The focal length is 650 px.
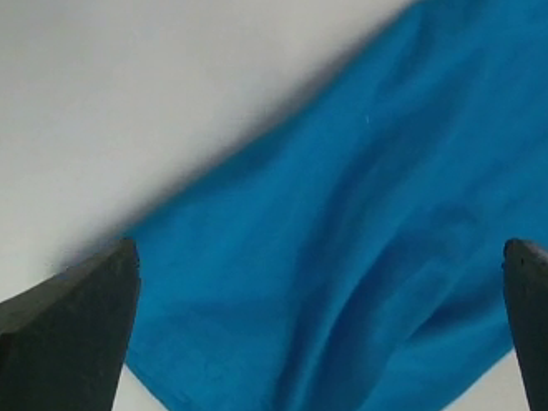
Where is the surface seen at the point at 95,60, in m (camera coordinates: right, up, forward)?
(-0.059, 0.048, 0.217)

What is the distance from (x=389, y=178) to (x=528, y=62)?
88mm

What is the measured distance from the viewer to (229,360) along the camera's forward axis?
0.275 m

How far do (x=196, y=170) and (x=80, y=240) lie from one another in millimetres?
48

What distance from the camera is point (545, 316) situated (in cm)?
11.8

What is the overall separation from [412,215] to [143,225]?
118 millimetres

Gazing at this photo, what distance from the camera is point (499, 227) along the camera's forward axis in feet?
1.036

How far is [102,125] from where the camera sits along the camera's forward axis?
22.5cm

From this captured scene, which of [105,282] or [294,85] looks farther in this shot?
[294,85]

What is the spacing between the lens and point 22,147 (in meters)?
0.217

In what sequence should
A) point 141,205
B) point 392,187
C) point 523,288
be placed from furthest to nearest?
point 392,187, point 141,205, point 523,288

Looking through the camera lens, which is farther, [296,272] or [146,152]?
[296,272]

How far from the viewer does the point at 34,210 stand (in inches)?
8.91

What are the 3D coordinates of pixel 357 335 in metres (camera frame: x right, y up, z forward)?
(0.037, -0.056, 0.284)

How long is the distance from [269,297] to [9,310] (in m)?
0.175

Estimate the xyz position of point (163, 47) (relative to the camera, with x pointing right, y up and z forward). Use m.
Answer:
(-0.038, 0.055, 0.224)

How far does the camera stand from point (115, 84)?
0.222 m

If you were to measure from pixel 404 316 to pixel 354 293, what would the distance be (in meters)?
0.027

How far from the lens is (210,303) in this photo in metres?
0.262

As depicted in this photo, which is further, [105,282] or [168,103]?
[168,103]

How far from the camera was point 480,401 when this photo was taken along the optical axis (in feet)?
1.221

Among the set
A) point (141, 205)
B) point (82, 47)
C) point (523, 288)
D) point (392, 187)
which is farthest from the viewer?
point (392, 187)

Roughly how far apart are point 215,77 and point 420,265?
0.417 ft
